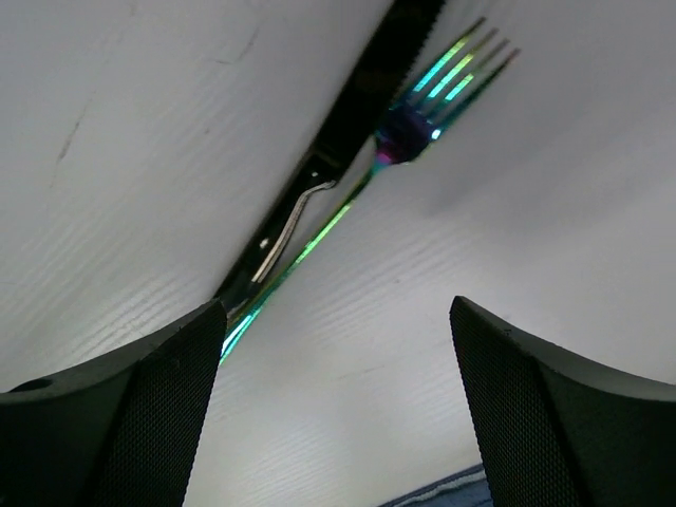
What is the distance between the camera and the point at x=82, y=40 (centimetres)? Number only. 16.2
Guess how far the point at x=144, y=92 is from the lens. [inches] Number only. 6.6
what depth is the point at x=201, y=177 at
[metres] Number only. 0.183
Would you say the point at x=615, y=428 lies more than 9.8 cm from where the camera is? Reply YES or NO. NO
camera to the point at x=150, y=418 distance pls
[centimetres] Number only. 9.1
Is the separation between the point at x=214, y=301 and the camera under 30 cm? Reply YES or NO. YES
